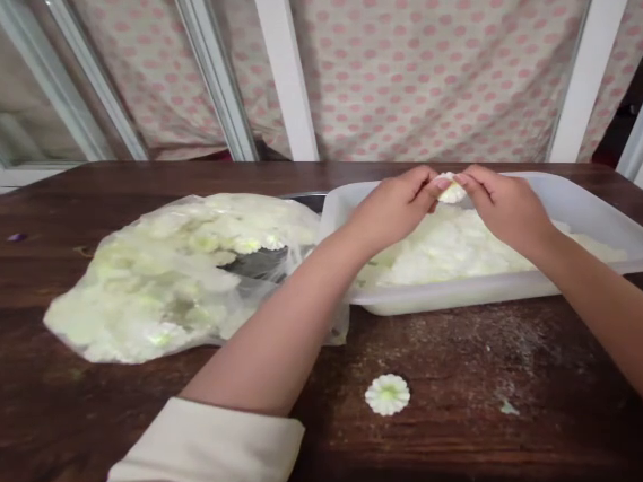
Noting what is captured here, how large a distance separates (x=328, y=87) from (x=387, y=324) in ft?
2.19

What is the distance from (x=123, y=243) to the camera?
497mm

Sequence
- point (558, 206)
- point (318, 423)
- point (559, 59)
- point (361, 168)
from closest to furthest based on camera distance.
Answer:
1. point (318, 423)
2. point (558, 206)
3. point (559, 59)
4. point (361, 168)

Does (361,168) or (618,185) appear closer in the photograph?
(618,185)

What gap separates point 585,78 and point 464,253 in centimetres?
61.2

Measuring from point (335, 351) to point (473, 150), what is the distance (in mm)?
674

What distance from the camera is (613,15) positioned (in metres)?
0.44

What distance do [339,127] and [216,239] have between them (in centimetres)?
47.0

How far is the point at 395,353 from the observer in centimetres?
36.0

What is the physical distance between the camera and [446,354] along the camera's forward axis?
0.35m

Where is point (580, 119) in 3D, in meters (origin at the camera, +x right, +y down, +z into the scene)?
(0.549, -0.336, 0.611)

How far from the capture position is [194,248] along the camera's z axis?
0.51 metres

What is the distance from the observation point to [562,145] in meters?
0.67

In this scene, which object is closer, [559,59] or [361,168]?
[559,59]

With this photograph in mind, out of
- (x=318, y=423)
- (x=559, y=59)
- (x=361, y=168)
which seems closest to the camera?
(x=318, y=423)

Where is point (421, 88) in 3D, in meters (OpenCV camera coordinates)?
(0.204, -0.432, 0.677)

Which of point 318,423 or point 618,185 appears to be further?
point 618,185

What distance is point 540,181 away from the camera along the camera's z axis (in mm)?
454

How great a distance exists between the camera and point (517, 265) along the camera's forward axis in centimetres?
33.2

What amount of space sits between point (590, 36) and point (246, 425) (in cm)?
84.9

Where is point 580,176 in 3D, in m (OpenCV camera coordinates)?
(0.575, -0.179, 0.671)

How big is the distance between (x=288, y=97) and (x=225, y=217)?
1.243 feet

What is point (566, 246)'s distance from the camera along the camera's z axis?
0.852 feet
